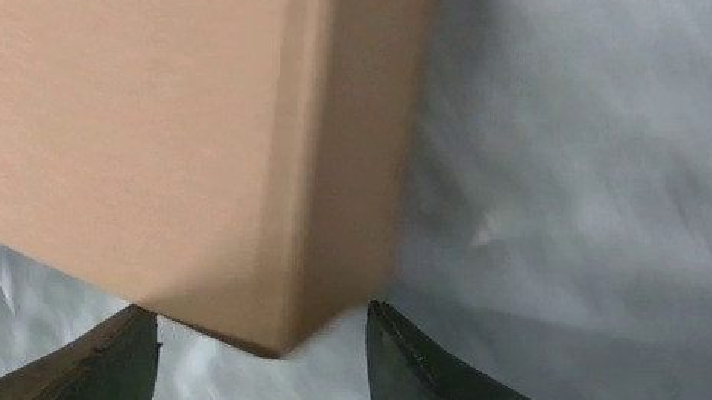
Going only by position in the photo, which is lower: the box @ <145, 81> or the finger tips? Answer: The finger tips
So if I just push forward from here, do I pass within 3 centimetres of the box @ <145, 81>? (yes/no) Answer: No
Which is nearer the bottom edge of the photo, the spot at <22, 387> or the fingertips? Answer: The spot at <22, 387>
